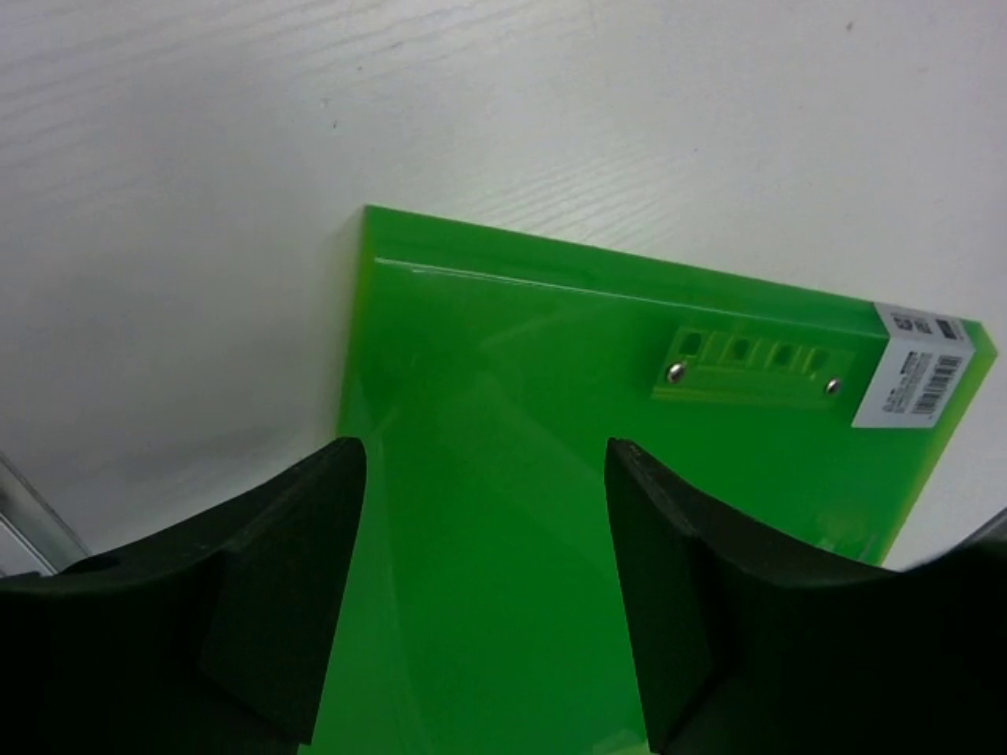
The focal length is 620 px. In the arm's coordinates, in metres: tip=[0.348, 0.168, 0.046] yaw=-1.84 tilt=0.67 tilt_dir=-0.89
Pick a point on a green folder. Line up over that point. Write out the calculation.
Green folder: pixel (518, 338)
Spot straight below the gripper: (439, 406)
Error right in the image ≈ 0.024 m
Error up in the image ≈ 0.018 m
Image right, in the arm's axes = (cos(yaw), sin(yaw)) = (cos(-1.84), sin(-1.84)) = (-0.266, -0.964)
Image up, in the arm's axes = (-sin(yaw), cos(yaw)) = (0.964, -0.266)
Move = error right × image right + error up × image up = 0.024 × (-0.266, -0.964) + 0.018 × (0.964, -0.266) = (0.011, -0.028) m
New position = tip + move = (0.348, 0.168) + (0.011, -0.028) = (0.359, 0.140) m
Distance to move = √(0.011² + (-0.028)²) = 0.030 m
Already lined up (within 0.02 m)? 0.030 ≥ 0.02, so no
